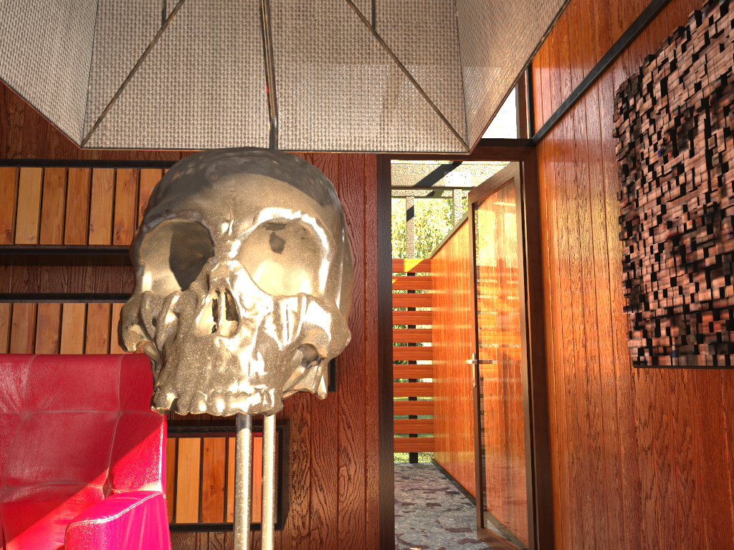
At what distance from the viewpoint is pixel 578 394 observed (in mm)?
2451

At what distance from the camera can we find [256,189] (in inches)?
12.1

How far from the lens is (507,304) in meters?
3.14

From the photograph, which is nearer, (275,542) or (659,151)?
(659,151)

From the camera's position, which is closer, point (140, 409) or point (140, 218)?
point (140, 409)

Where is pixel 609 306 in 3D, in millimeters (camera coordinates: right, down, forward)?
(831, 107, 2178)

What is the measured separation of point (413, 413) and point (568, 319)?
361 cm

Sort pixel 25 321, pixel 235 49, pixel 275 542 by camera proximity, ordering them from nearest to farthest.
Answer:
pixel 235 49, pixel 25 321, pixel 275 542

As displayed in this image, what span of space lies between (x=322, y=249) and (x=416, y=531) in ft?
11.6

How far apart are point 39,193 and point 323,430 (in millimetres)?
1509

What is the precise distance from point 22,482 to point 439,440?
174 inches

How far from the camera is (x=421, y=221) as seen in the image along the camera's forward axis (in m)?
10.5

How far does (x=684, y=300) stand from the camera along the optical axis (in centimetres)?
160

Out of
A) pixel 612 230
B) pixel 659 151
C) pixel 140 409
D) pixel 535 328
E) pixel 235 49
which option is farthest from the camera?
pixel 535 328

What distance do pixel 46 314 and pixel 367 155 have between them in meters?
1.50

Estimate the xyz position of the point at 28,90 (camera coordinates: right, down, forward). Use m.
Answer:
(-0.22, -0.12, 0.42)

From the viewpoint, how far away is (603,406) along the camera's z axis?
222cm

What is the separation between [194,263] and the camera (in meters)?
0.32

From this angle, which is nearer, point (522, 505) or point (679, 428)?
point (679, 428)

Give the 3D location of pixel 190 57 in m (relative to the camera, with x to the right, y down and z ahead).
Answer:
(-0.14, -0.18, 0.52)

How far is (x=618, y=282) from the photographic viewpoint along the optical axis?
2.11 m

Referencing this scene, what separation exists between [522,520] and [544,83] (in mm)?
1994

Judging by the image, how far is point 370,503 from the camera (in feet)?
8.92
